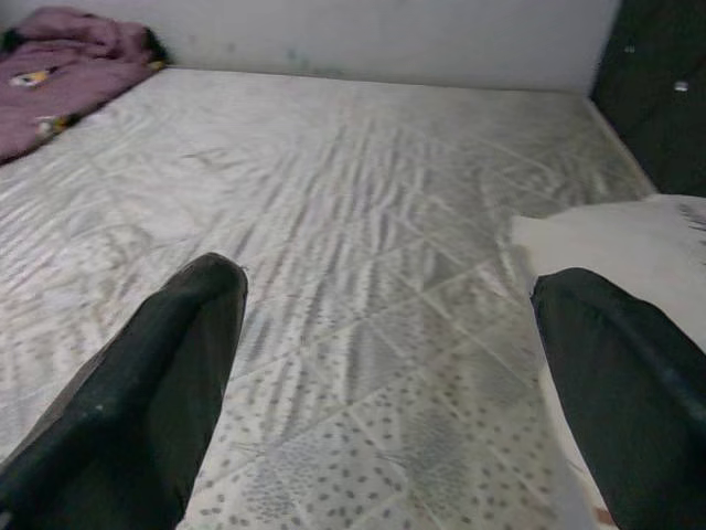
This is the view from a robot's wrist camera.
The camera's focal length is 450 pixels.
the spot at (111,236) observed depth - 29.0 inches
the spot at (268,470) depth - 17.5 inches
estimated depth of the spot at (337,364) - 21.4 inches
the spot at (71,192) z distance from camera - 33.0 inches
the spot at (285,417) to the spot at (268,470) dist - 2.3 inches
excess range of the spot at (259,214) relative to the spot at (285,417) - 11.7 inches
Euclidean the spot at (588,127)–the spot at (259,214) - 32.2 inches
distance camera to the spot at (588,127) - 42.5 inches
